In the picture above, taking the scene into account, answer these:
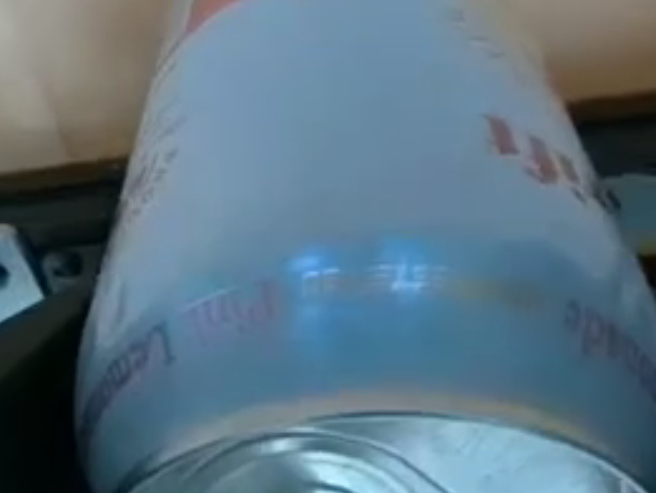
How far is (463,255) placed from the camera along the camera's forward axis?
73mm

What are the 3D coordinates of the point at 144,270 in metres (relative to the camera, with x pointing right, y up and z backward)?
(-0.019, -0.002, -0.082)

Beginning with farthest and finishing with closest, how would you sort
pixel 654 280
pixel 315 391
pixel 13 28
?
pixel 654 280 → pixel 13 28 → pixel 315 391

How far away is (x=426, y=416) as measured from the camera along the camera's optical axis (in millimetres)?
67

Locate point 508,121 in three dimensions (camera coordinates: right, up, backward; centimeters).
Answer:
(2.0, 1.4, -9.0)

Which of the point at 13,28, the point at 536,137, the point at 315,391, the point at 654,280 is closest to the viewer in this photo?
the point at 315,391

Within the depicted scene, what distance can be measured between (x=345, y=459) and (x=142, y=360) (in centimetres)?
2.1

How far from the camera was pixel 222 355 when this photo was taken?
71mm

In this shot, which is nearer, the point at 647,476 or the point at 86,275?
the point at 647,476

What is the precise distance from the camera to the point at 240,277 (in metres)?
0.07

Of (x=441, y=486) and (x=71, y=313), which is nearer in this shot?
(x=441, y=486)

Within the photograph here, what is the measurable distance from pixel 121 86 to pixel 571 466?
14.4cm

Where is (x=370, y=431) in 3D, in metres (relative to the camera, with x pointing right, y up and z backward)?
(0.003, -0.015, -0.069)

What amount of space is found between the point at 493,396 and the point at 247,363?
0.02 metres

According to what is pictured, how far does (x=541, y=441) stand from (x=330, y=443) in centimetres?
1.7

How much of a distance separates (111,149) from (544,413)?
0.15 metres

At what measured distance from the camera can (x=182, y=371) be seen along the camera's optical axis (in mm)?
73

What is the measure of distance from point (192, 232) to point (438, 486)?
3.3cm

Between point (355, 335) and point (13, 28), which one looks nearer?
point (355, 335)

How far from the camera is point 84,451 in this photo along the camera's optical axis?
0.08 meters

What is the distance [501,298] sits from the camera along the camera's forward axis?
0.07 meters

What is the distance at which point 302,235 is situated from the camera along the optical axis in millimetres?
75

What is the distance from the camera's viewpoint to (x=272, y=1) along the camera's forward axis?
4.22 inches
